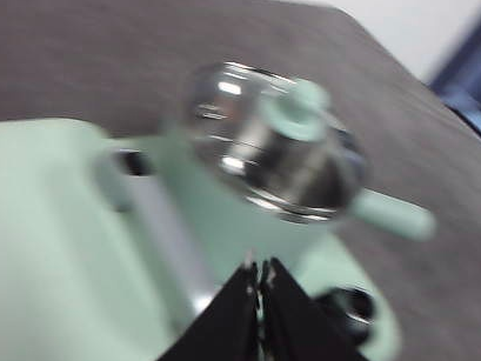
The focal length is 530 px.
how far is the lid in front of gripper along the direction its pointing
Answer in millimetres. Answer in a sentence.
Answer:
Along where the gripper points, the separation between its tips and the lid is 261 millimeters.
